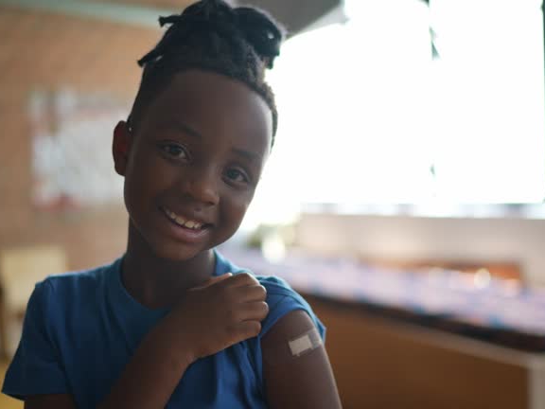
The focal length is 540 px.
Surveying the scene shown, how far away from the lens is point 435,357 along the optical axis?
2.06m

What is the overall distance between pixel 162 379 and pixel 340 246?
4.63 meters

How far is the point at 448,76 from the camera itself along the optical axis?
275cm

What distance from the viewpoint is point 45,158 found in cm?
443

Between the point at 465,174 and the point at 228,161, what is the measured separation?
6.31 ft

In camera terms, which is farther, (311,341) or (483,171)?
(483,171)

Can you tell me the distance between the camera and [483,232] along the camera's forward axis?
3943mm

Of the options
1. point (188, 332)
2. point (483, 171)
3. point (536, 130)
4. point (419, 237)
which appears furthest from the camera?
point (419, 237)

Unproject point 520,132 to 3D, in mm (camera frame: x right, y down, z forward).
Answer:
(747, -218, 1669)

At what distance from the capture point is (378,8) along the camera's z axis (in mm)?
1346

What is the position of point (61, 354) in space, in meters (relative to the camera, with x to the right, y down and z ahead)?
(-0.25, 0.18, 0.64)

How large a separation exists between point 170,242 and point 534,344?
1.73m

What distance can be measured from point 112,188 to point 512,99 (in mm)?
3417

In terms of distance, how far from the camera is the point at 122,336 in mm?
630

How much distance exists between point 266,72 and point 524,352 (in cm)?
168

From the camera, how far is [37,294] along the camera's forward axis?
2.25ft

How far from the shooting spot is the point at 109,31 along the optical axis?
14.7 ft

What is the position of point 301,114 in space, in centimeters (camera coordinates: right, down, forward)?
(6, -18, 111)

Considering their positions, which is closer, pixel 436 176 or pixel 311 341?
pixel 311 341

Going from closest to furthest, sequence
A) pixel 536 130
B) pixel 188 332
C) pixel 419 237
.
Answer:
pixel 188 332, pixel 536 130, pixel 419 237

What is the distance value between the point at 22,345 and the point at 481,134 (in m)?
2.82

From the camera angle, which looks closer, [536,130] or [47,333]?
[47,333]

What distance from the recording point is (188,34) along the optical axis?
626 mm
